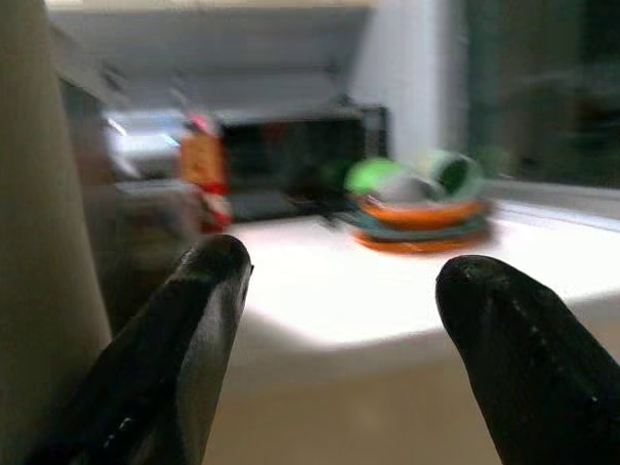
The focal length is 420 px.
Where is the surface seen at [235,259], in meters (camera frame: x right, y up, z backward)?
(-0.017, -0.006, -0.093)

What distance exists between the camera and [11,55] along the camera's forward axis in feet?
0.222

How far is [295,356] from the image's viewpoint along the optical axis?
14.57 inches

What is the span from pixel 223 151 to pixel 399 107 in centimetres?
41.0

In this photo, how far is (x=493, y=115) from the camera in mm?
850

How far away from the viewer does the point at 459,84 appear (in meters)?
0.857

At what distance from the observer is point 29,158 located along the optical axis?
0.069 metres

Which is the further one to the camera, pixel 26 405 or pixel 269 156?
pixel 269 156

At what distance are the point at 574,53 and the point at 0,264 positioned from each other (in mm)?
981

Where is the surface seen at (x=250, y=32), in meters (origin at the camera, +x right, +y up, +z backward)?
(-0.146, 0.492, -1.011)

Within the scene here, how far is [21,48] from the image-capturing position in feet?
0.227

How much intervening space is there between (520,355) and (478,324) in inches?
0.57

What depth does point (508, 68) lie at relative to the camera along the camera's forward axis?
819 mm

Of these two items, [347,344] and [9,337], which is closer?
[9,337]

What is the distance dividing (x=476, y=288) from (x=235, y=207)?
0.885 m

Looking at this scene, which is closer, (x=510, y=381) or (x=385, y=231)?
(x=510, y=381)

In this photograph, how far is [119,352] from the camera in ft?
0.203
